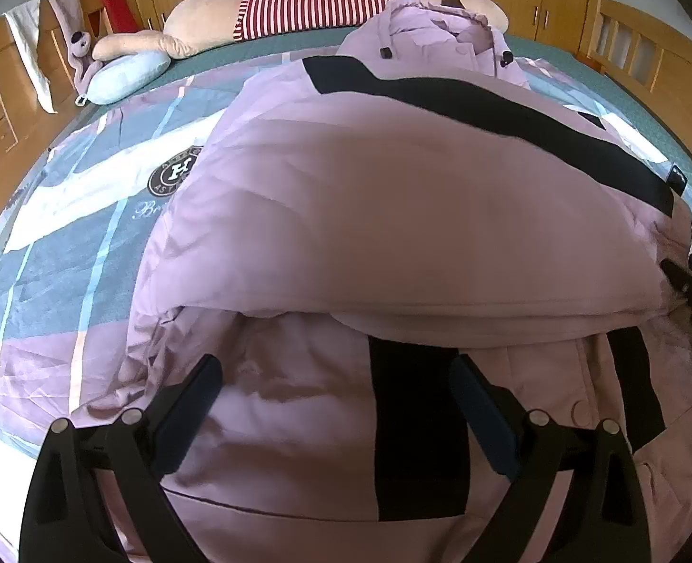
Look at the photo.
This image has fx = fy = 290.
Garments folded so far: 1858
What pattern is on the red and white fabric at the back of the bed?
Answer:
It has red and white stripes.
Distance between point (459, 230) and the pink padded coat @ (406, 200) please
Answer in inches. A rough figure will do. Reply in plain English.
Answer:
approx 1in
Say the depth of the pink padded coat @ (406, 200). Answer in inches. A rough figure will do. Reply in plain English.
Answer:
4in, roughly.
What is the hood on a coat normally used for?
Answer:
A hood is normally used to cover the head and keep off wind, rain or cold.
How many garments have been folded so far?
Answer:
So far, 1858 garments have been folded.
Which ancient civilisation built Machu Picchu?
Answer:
Machu Picchu was built by the Inca in the 15th century.
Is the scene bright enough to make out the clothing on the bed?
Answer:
Yes, the light is soft and somewhat dim, but the clothing is easy to make out.
